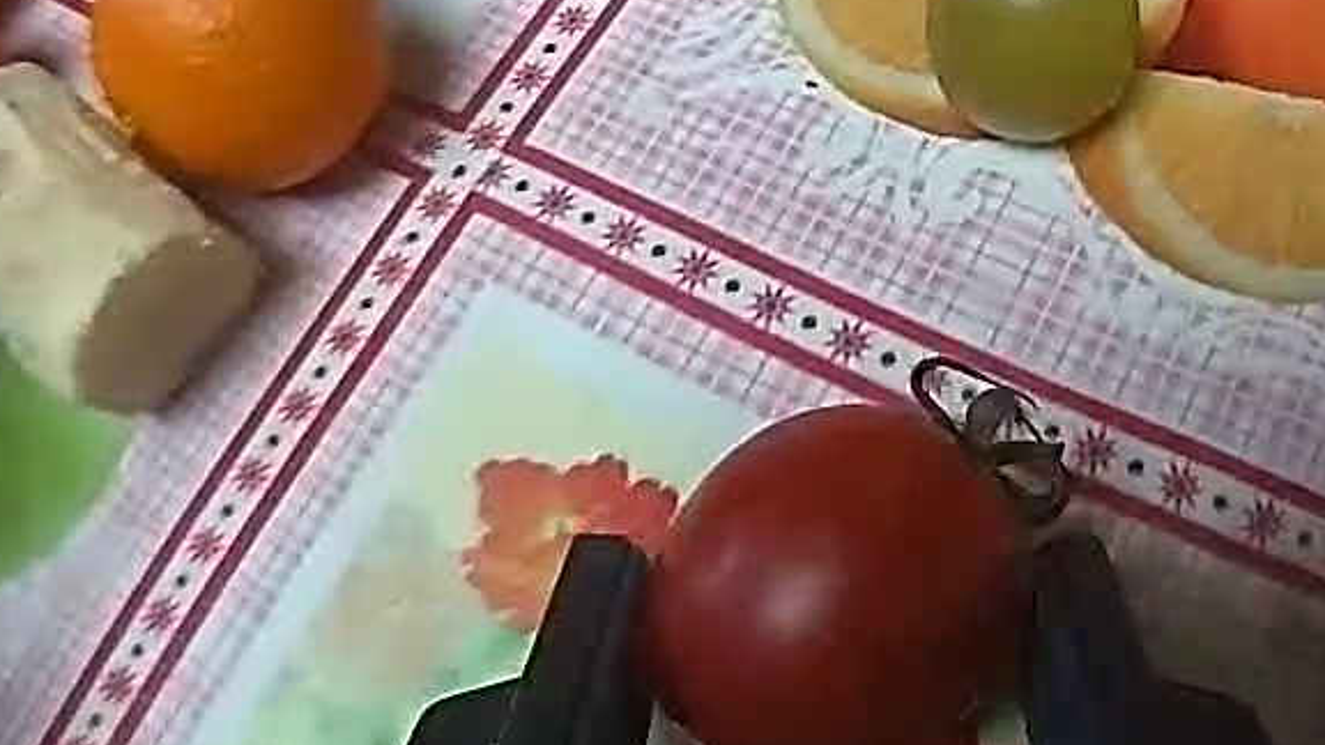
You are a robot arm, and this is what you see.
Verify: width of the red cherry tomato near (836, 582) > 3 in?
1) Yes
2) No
2) No
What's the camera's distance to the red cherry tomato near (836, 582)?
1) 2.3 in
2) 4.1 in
2) 4.1 in
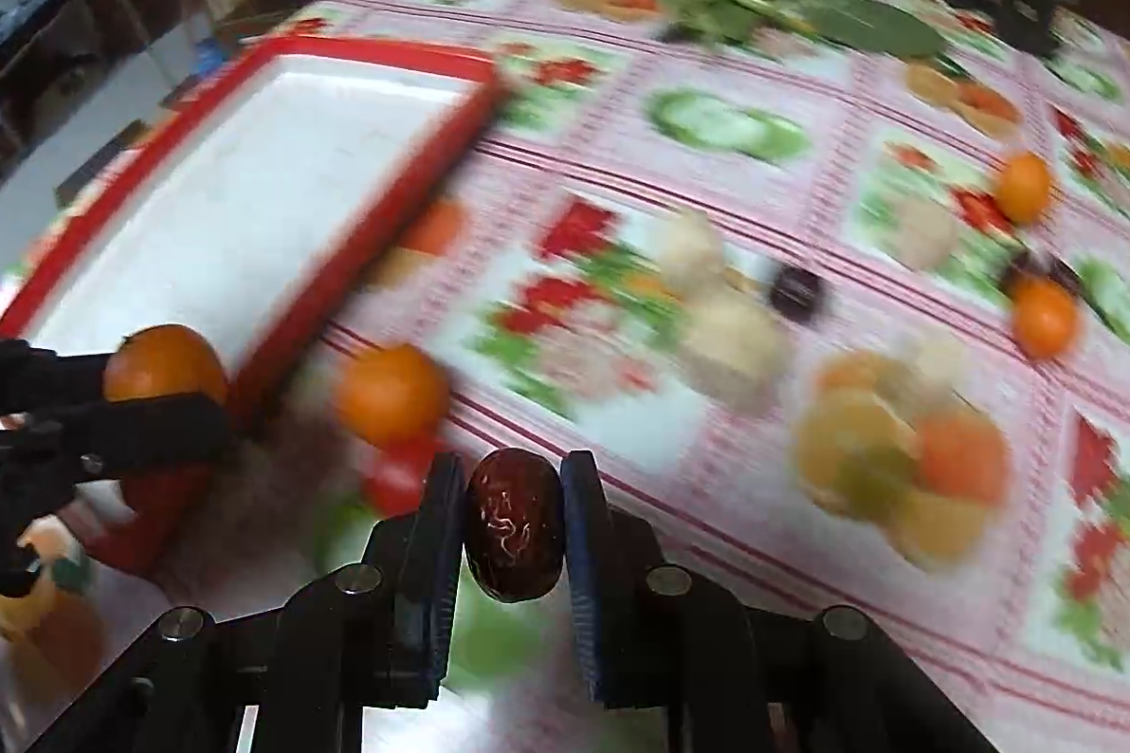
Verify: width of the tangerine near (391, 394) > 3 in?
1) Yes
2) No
2) No
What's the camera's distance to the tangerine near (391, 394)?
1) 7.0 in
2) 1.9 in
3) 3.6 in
1) 7.0 in
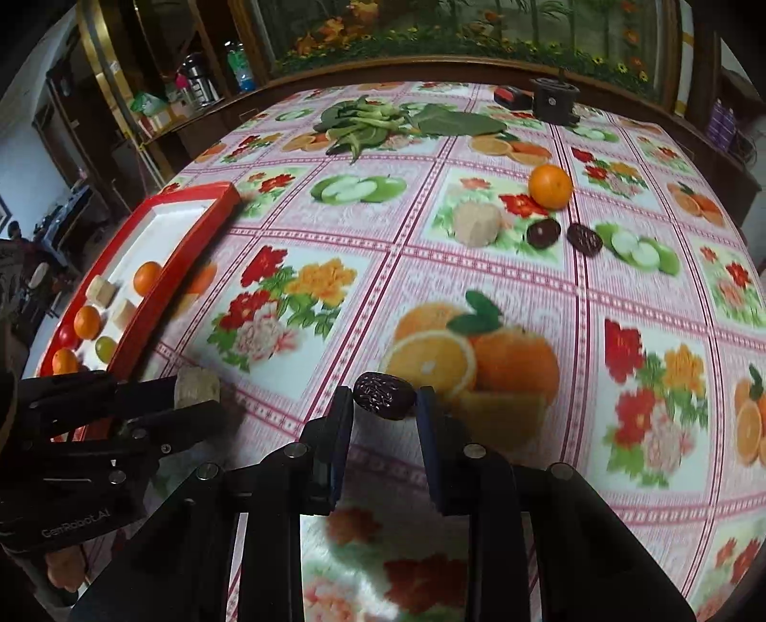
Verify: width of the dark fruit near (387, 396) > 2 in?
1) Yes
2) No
2) No
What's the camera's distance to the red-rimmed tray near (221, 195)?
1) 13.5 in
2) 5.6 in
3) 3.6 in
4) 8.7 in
4) 8.7 in
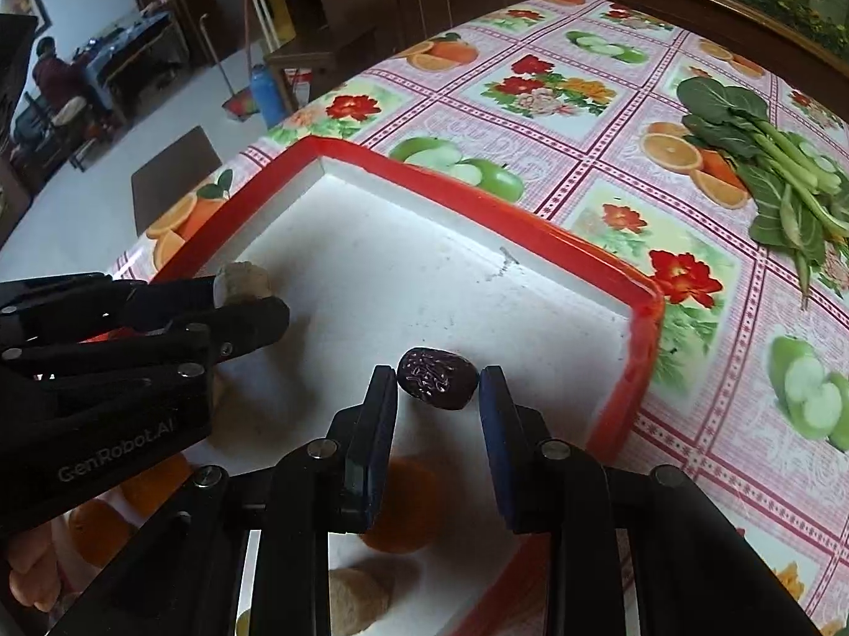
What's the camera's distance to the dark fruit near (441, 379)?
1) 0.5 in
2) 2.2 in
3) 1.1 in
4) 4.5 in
4) 4.5 in
